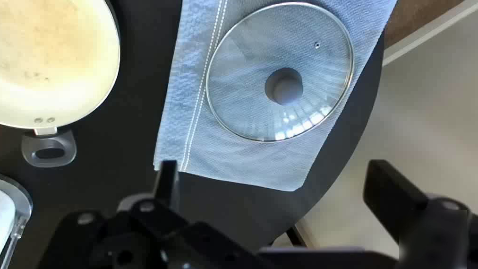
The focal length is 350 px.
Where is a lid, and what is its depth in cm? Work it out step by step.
Pixel: (280, 67)
Endpoints: (206, 90), (353, 53)
Span in pixels = √((353 - 206)² + (90 - 53)²) = 152 px
Actual span ≈ 26.3 cm
Distance from the camera = focal length × actual span / span in pixels = 350 × 26.3 / 152 = 60.6 cm
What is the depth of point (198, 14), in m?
0.531
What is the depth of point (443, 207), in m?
0.116
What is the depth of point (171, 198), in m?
0.129
